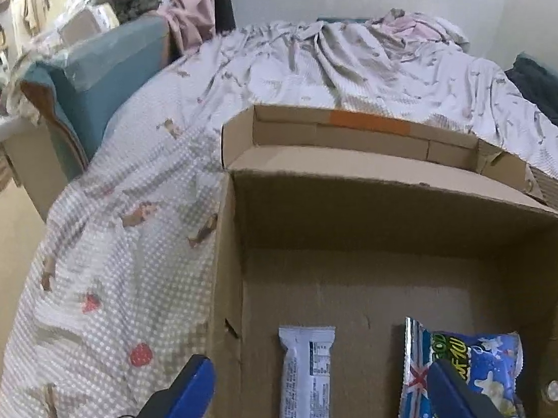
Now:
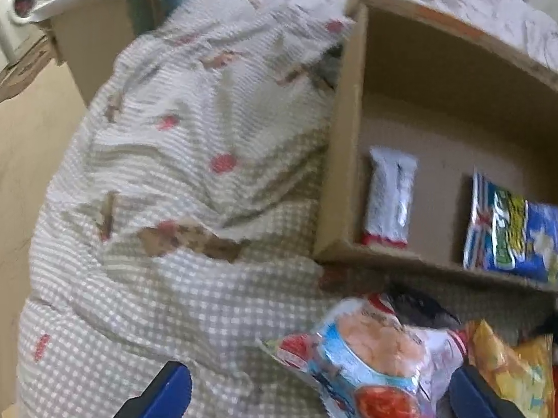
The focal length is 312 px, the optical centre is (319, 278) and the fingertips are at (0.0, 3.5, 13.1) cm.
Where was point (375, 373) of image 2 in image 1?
out of view
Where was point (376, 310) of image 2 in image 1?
out of view
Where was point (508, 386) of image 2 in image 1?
out of view
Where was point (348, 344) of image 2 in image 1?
out of view
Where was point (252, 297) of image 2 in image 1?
out of view
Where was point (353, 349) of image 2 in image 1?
out of view
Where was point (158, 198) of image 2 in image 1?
[85, 398]
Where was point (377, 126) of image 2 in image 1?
[286, 296]
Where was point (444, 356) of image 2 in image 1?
out of view
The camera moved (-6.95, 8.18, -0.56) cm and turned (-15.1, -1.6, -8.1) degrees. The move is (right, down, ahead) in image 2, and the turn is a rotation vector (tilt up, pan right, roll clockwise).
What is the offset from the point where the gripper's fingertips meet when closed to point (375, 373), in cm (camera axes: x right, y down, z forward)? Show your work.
Same point in image 1: out of view, so can't triangulate
Depth ≈ 14.3 cm
Right of the camera ≈ 2.7 cm
Down from the camera ≈ 4.6 cm
Offset = (right, down, depth) - fingertips = (2.7, 4.6, 14.3) - (0.0, 3.5, 13.1) = (2.7, 1.1, 1.2) cm
If I closed now, would that point be between the fingertips? maybe
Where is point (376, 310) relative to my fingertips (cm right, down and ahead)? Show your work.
Same point in image 1: out of view, so can't triangulate
Depth ≈ 16.9 cm
Right of the camera = (x - centre x) · depth / focal length = (376 - 319) · 16.9 / 312 = 3.1 cm
Down from the camera = (y - centre y) · depth / focal length = (310 - 278) · 16.9 / 312 = 1.7 cm
Offset = (right, down, depth) - fingertips = (3.1, 1.7, 16.9) - (0.0, 3.5, 13.1) = (3.1, -1.8, 3.8) cm
If I closed now, would that point be between the fingertips? no
